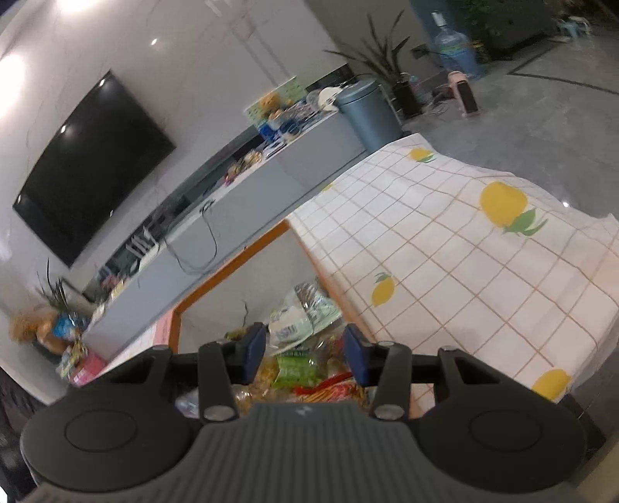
1. Checking: how far is the surface at (218, 219) from my camera right now, in m?
1.57 meters.
2. Estimate the camera's range to the surface at (76, 199). I need it in m.
1.38 meters.
3. How far does the surface at (265, 101) lie from the point of view of this shot, in m?
1.52 meters.
